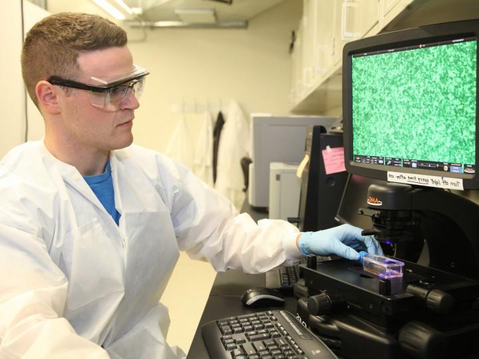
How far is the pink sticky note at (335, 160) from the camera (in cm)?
147.3
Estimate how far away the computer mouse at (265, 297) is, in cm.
104.8
